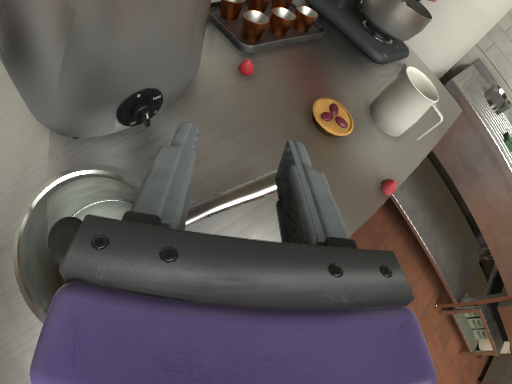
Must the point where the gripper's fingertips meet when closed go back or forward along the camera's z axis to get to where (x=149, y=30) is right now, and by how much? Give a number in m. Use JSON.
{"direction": "forward", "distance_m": 0.078}

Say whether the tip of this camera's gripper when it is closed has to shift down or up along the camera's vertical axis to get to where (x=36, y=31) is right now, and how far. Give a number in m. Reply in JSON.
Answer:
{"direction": "up", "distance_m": 0.125}

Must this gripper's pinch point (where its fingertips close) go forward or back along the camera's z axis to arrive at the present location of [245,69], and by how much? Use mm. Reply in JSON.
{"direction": "forward", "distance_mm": 303}

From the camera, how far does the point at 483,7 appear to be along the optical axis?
1.947 ft

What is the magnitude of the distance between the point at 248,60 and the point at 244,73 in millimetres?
26

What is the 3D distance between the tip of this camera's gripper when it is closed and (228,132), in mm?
275

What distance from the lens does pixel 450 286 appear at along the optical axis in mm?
1289

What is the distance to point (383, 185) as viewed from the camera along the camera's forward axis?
44.7cm

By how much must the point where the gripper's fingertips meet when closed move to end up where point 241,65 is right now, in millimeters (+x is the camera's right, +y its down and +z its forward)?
(-17, -211, 302)

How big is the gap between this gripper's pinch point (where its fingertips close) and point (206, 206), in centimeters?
13.1

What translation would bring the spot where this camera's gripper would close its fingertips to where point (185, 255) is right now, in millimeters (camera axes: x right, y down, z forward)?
(-7, 38, -91)

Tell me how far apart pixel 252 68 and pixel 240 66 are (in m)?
0.02

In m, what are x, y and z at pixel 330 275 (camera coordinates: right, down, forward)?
(0.020, 0.022, 0.066)

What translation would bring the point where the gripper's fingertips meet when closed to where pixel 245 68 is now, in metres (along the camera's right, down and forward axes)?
(-0.010, -0.204, 0.302)

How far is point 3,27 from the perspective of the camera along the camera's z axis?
13.5 centimetres

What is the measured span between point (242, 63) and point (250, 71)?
0.070 ft

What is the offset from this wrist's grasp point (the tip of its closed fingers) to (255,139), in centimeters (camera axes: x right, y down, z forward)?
(0.9, -6.2, 27.2)

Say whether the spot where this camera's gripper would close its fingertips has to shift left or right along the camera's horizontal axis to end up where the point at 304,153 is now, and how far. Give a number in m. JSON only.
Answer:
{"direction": "right", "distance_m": 0.035}

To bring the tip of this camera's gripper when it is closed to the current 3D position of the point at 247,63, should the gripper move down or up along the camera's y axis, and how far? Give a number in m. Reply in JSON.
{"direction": "up", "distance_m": 0.212}

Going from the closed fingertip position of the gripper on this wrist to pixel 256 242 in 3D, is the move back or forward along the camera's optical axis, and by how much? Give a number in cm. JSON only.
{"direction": "back", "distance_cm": 8.2}
